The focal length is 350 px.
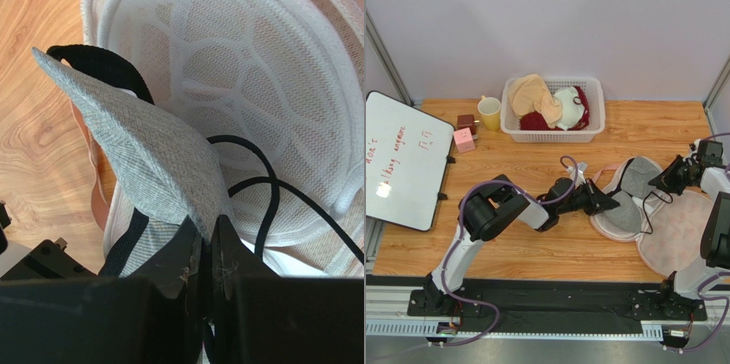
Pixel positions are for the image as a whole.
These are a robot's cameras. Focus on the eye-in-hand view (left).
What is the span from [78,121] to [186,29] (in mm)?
156

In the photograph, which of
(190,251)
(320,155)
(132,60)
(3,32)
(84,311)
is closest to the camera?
(84,311)

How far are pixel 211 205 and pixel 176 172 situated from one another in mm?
18

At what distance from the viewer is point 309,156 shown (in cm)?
16.8

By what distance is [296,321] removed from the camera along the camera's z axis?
0.101 ft

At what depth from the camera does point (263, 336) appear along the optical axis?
0.031 meters

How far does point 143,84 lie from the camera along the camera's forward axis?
184 millimetres

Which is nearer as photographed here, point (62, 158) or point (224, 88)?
point (224, 88)

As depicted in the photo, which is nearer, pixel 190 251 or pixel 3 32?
pixel 190 251

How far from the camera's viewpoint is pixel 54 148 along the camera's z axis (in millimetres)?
362

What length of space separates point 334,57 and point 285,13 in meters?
0.028

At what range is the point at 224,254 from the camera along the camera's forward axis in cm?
9.3

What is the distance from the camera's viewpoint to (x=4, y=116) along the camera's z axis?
0.410 meters

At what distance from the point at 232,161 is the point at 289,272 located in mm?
79

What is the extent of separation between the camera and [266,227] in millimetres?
203

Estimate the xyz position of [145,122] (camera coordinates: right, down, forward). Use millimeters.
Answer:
(-14, -23, 137)

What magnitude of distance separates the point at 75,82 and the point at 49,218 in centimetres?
37.4

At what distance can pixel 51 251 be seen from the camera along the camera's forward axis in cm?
29.3

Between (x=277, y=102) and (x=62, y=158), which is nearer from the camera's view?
(x=277, y=102)

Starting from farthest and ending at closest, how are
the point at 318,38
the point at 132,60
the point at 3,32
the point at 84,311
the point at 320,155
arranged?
the point at 3,32 → the point at 132,60 → the point at 320,155 → the point at 318,38 → the point at 84,311

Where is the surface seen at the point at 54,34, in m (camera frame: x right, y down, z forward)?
(-0.097, -0.113, 0.271)

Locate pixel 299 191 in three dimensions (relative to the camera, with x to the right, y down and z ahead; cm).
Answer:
(6.3, 0.5, 18.0)

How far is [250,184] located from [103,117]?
99mm
